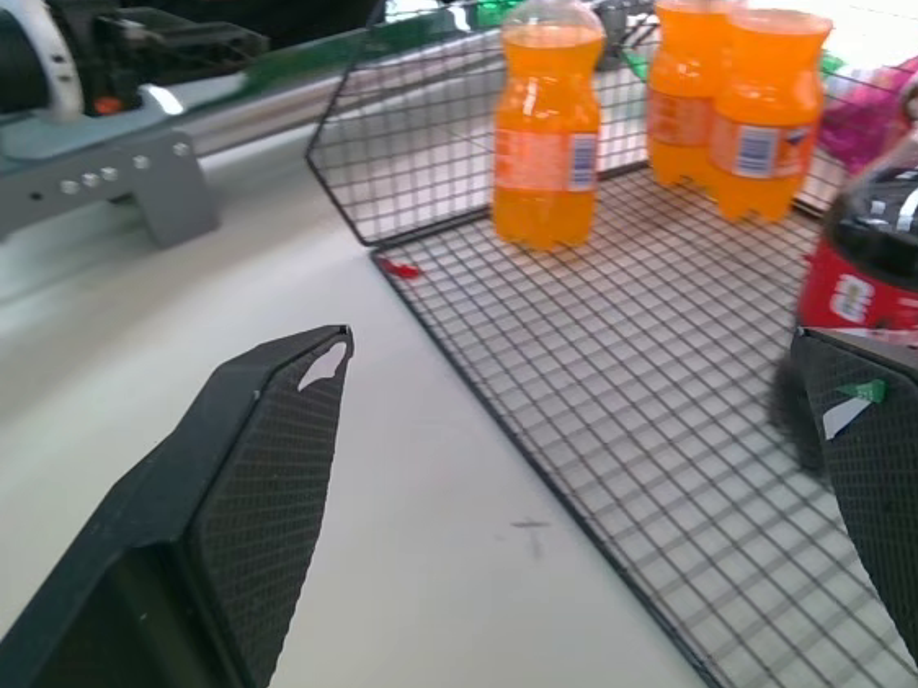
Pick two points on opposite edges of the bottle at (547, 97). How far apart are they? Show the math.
Actual size ≈ 5.1 cm
Edges: (503, 96), (597, 100)
Size in the image = √((597 - 503)² + (100 - 96)²) = 94 px
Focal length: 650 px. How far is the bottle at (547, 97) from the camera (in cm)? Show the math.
Distance from the camera = focal length · actual size / size in the image = 650 · 5.1 / 94 = 35.3 cm
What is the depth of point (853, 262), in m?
0.206
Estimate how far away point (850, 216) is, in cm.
20.8
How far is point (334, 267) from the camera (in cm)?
38.9
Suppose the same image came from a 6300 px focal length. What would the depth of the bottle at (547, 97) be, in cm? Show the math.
Distance from the camera = focal length · actual size / size in the image = 6300 · 5.1 / 94 = 341.8 cm
